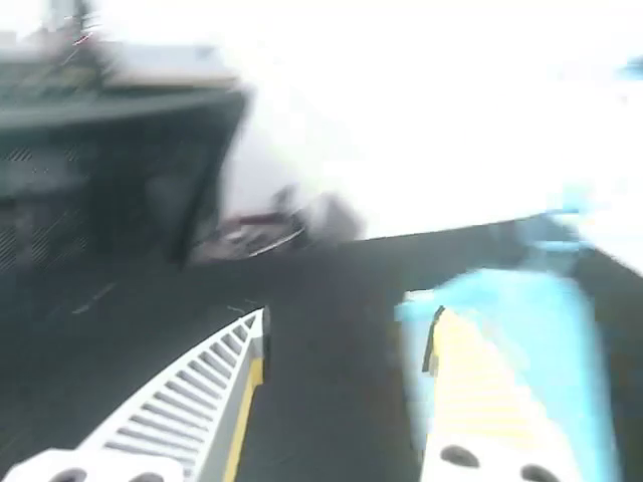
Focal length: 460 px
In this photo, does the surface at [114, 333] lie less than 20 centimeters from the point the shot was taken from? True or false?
False.
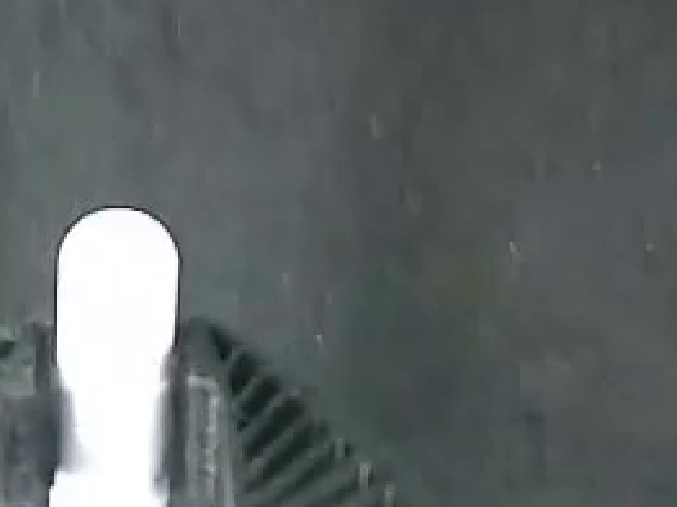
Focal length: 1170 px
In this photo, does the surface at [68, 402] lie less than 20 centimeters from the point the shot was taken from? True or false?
True.
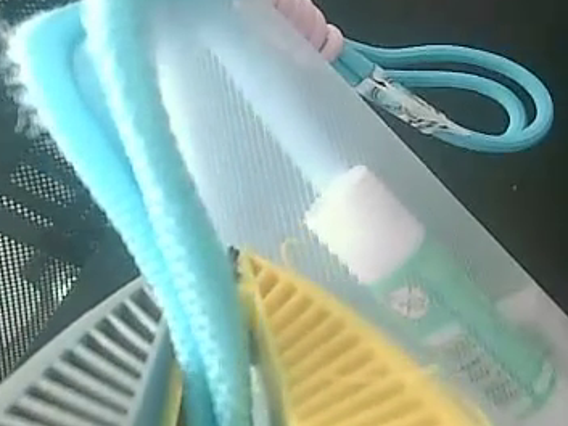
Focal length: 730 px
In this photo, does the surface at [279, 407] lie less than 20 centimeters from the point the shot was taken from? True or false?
True.
